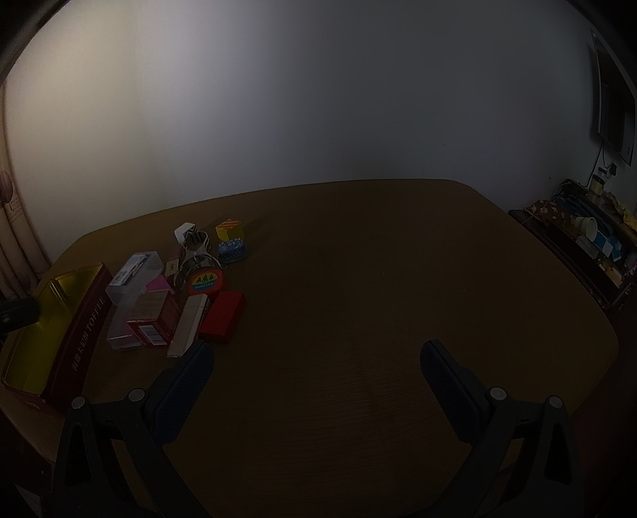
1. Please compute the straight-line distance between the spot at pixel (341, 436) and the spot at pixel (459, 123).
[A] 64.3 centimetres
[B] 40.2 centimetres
A
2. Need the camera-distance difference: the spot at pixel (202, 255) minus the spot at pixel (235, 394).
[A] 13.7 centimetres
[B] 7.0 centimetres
A
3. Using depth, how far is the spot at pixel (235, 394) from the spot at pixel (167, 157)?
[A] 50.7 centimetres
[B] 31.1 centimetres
A
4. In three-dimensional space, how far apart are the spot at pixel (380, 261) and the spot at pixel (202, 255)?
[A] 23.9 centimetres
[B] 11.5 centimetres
A
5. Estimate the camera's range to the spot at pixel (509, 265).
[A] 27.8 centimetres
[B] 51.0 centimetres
A
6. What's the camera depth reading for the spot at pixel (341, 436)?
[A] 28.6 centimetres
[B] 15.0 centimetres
B
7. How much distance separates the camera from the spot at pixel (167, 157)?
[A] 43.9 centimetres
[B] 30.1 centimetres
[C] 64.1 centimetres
A
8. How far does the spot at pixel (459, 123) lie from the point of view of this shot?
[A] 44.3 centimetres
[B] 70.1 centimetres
A
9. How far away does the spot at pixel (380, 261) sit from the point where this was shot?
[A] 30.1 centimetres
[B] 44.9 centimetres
A
